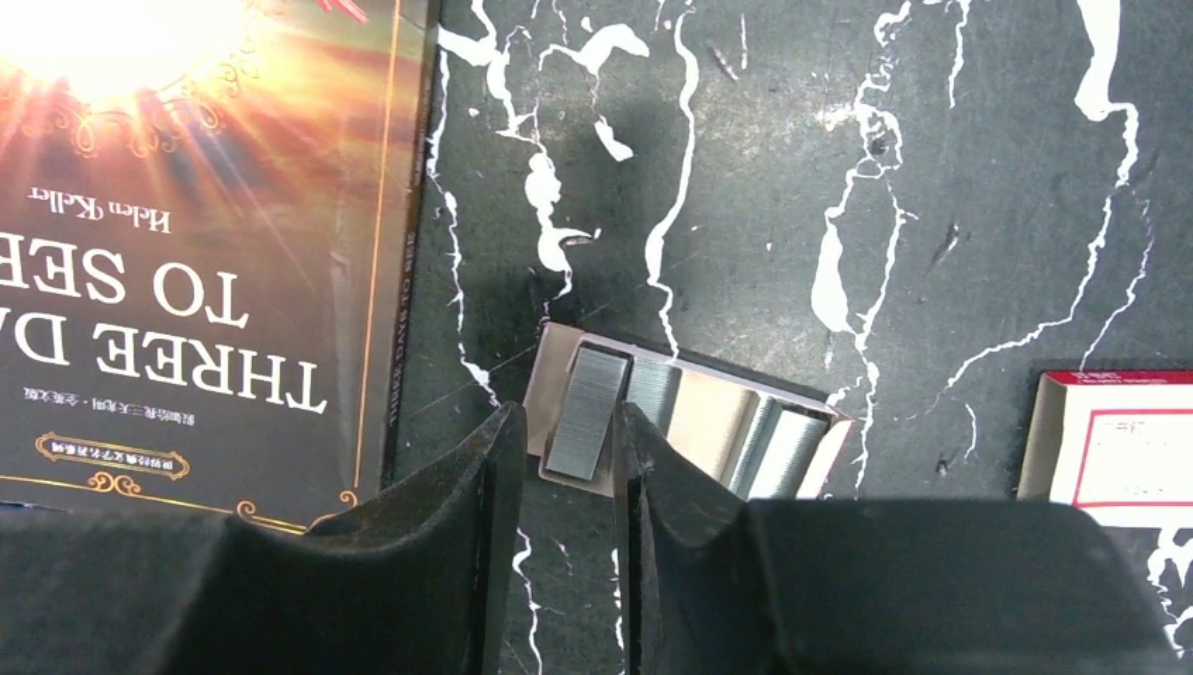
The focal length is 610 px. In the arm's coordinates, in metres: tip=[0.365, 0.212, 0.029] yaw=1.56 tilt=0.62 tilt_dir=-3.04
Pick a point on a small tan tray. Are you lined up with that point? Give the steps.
Small tan tray: at (711, 415)
Spot straight below the gripper: (569, 403)
Error right in the image ≈ 0.036 m
Error up in the image ≈ -0.003 m
Image right, in the arm's axes = (cos(yaw), sin(yaw)) = (cos(1.56), sin(1.56)) = (0.011, 1.000)
Image up, in the arm's axes = (-sin(yaw), cos(yaw)) = (-1.000, 0.011)
Move = error right × image right + error up × image up = 0.036 × (0.011, 1.000) + (-0.003) × (-1.000, 0.011) = (0.003, 0.036) m
New position = tip + move = (0.365, 0.212) + (0.003, 0.036) = (0.368, 0.248) m
Length of the move = √(0.003² + 0.036²) = 0.036 m
Lined up (within 0.02 m)? 0.036 ≥ 0.02, so no
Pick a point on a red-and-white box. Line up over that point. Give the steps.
Red-and-white box: at (1119, 443)
Spot straight below the gripper: (569, 403)
Error right in the image ≈ 0.135 m
Error up in the image ≈ -0.007 m
Image right, in the arm's axes = (cos(yaw), sin(yaw)) = (cos(1.56), sin(1.56)) = (0.011, 1.000)
Image up, in the arm's axes = (-sin(yaw), cos(yaw)) = (-1.000, 0.011)
Move = error right × image right + error up × image up = 0.135 × (0.011, 1.000) + (-0.007) × (-1.000, 0.011) = (0.008, 0.135) m
New position = tip + move = (0.365, 0.212) + (0.008, 0.135) = (0.373, 0.347) m
Length of the move = √(0.008² + 0.135²) = 0.135 m
Lined up before the move (within 0.02 m)? 0.135 ≥ 0.02, so no
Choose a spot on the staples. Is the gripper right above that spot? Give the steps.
Staples: at (588, 411)
Spot straight below the gripper: (569, 403)
Error right in the image ≈ 0.005 m
Error up in the image ≈ -0.001 m
Image right, in the arm's axes = (cos(yaw), sin(yaw)) = (cos(1.56), sin(1.56)) = (0.011, 1.000)
Image up, in the arm's axes = (-sin(yaw), cos(yaw)) = (-1.000, 0.011)
Move = error right × image right + error up × image up = 0.005 × (0.011, 1.000) + (-0.001) × (-1.000, 0.011) = (0.001, 0.005) m
New position = tip + move = (0.365, 0.212) + (0.001, 0.005) = (0.366, 0.217) m
Length of the move = √(0.001² + 0.005²) = 0.005 m
Lined up (within 0.02 m)? 0.005 < 0.02, so yes
